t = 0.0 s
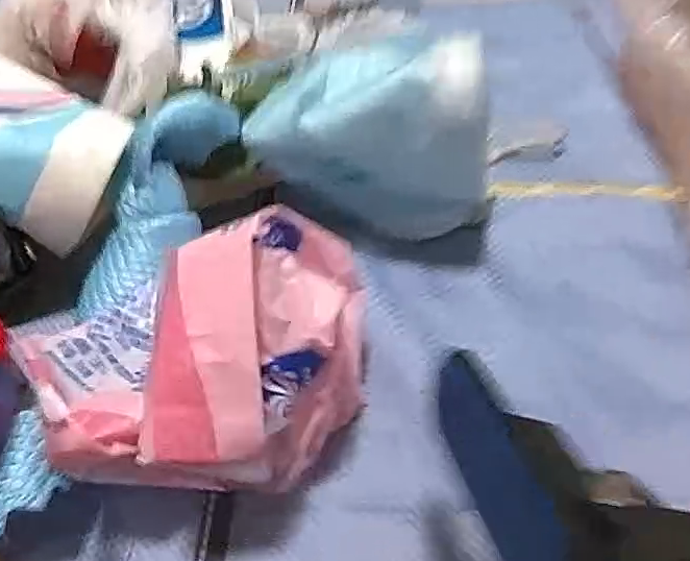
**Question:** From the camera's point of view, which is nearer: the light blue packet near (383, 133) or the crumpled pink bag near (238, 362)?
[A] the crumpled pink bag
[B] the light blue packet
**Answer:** A

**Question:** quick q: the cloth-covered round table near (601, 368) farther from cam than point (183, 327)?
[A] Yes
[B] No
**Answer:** A

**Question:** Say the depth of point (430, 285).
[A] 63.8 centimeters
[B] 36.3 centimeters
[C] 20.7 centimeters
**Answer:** C

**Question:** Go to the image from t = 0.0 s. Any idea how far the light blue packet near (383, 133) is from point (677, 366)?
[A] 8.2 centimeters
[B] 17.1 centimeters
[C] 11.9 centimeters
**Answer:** C

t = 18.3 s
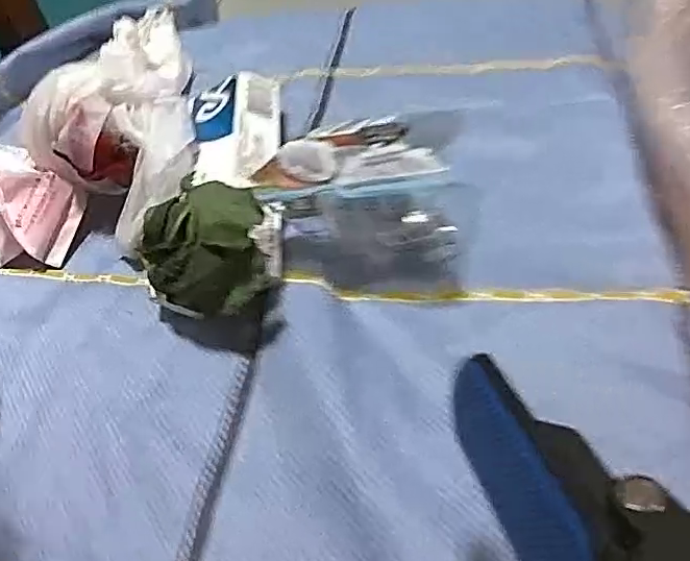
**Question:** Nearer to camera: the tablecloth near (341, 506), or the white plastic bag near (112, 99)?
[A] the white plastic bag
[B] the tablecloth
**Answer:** B

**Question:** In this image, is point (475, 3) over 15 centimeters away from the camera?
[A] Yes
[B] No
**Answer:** A

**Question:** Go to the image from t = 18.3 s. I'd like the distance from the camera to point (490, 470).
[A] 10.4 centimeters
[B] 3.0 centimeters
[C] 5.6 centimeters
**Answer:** A

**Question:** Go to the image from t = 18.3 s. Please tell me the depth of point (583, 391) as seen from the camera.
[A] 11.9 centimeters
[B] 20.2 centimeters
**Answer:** B

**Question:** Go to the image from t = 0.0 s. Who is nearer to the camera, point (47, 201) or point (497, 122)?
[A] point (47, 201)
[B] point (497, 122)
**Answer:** A

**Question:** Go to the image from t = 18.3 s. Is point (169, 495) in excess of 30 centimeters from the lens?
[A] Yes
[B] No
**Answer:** B

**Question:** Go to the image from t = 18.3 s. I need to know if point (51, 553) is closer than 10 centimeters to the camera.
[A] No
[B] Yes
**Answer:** A

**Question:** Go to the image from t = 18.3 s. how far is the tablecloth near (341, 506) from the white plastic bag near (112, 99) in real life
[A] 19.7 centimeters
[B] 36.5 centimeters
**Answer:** A

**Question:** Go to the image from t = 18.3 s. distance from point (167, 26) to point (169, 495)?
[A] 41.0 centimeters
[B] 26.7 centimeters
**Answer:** B

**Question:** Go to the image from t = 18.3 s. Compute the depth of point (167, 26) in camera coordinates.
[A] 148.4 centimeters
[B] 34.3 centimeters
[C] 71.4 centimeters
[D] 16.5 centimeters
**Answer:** B

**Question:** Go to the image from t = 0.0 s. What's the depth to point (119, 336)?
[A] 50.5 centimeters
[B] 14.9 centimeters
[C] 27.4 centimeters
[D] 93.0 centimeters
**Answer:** B

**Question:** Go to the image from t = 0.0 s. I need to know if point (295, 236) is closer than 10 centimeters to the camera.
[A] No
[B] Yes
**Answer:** A

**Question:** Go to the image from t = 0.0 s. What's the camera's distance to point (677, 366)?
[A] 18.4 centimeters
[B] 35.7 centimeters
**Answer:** A

